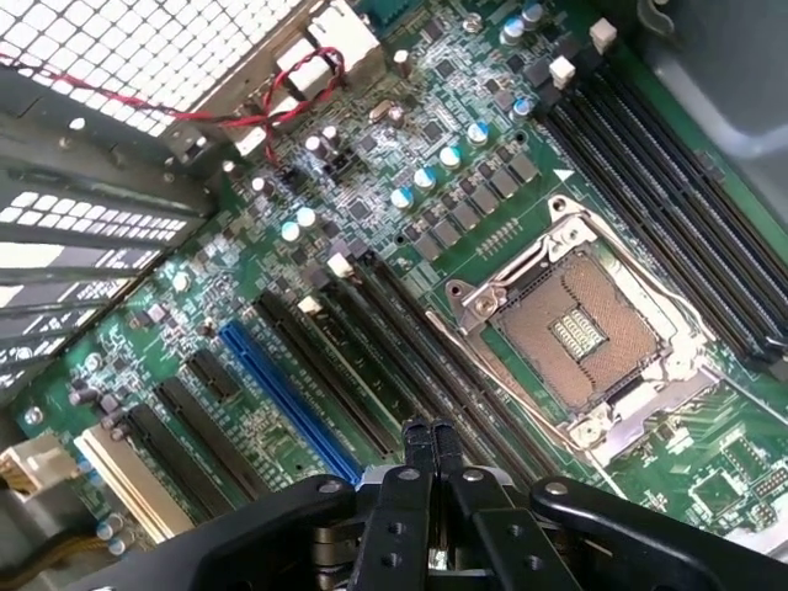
Prompt: To hold on to the bare processor socket with a single half-width crop, which side should I cut away, right or left?
Response: left

Prompt: Say someone nudges the bare processor socket straight toward the middle of the picture. Would it slide left or right?
Response: left

